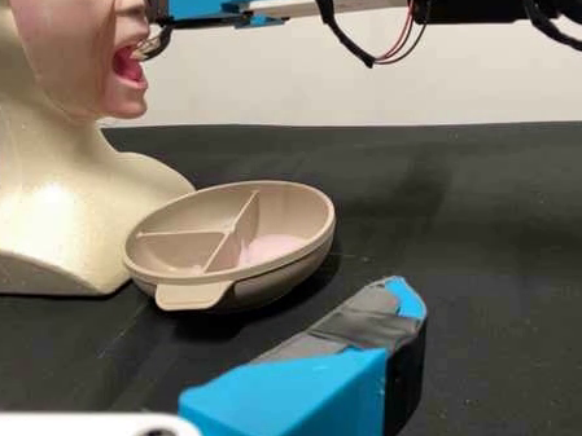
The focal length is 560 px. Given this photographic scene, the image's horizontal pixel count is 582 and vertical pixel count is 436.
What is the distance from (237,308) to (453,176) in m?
0.289

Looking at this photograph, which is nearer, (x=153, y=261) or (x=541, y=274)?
(x=541, y=274)

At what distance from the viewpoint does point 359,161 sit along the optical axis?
65.9 centimetres

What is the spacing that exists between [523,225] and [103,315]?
35.3cm

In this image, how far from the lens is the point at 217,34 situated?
2.730 feet

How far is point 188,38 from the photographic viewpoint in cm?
85.3

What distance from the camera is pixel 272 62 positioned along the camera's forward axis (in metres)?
0.817

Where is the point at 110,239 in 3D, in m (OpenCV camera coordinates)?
(-0.155, 0.019, 0.502)

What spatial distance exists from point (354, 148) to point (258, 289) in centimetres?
34.4

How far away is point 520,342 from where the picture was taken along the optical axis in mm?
349

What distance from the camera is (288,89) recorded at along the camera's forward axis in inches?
32.42

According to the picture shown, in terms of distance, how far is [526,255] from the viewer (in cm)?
43.1

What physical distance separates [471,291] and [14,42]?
380 millimetres

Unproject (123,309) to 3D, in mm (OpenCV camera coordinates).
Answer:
(-133, 74, 461)

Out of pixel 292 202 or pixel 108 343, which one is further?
pixel 292 202

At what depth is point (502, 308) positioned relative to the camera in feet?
1.250

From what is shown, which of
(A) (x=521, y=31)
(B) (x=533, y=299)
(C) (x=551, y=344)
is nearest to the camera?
(C) (x=551, y=344)

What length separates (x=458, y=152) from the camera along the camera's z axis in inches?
24.95

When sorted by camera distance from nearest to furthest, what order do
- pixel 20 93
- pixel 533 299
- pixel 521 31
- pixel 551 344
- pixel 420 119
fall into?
pixel 551 344 < pixel 533 299 < pixel 20 93 < pixel 521 31 < pixel 420 119

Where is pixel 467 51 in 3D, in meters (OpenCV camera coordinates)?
(0.220, -0.209, 0.705)

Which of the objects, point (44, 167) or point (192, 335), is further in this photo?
point (44, 167)

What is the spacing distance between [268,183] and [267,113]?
0.338m

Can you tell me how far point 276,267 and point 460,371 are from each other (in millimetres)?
143
